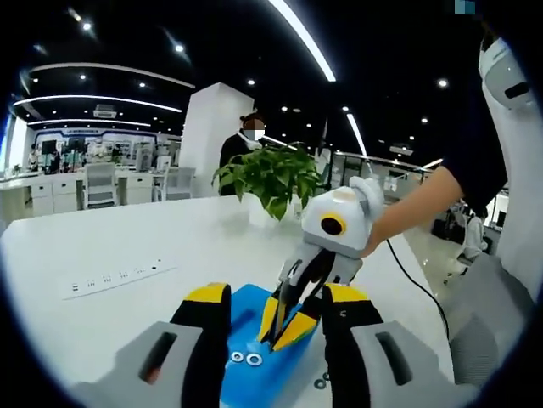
Along the viewing direction, how far away is pixel (138, 248) (cm)? Roughly is fine. Use a full sentence.

From where the picture was taken, pixel (138, 248) is about 35 centimeters away.

Along the viewing direction, how far away is pixel (223, 117) (cm)? Roughly is fine. Use a full sentence.

From where the picture was taken, pixel (223, 117) is about 301 centimeters away.

Along the viewing direction, how far away is pixel (394, 154) (cm)? Roughly is fine. Use a full sentence.

From where the picture was taken, pixel (394, 154) is about 461 centimeters away.

